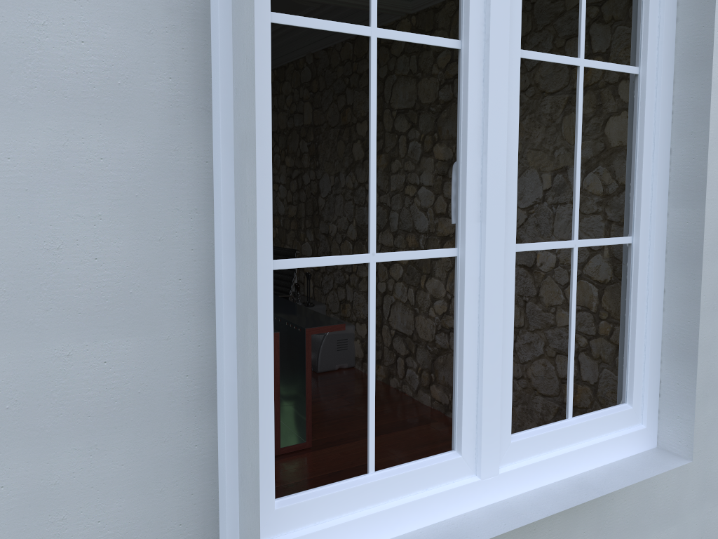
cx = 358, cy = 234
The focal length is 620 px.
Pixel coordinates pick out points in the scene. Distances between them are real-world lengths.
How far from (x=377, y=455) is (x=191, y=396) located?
2.43 meters

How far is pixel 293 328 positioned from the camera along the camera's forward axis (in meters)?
3.79

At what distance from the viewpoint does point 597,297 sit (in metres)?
3.15

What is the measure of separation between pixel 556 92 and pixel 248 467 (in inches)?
106

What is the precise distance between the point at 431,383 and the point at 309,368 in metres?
1.10

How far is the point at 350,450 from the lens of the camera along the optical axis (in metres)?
3.69

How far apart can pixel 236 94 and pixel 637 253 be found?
56.6 inches

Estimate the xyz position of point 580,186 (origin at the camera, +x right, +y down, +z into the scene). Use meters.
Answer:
(1.15, -0.25, 3.21)

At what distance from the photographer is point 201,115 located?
140 cm

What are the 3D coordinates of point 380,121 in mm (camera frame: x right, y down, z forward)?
(166, -877, 4824)

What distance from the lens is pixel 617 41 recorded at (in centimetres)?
298

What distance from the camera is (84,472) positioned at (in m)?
1.33

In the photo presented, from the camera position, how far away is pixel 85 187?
4.22 ft

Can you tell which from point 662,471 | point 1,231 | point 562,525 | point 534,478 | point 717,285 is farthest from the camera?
point 717,285

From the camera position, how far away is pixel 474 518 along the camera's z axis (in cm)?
168

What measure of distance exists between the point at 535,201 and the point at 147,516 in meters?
2.68

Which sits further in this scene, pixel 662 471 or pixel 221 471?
pixel 662 471

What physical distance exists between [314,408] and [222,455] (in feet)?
10.2

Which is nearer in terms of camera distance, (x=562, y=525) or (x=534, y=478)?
(x=534, y=478)

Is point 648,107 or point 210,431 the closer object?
point 210,431

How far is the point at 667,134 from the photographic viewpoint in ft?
6.70

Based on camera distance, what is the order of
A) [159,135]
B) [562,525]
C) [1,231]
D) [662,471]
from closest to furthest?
[1,231] → [159,135] → [662,471] → [562,525]

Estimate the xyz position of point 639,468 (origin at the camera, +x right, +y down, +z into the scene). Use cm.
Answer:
(89, 74, 198)
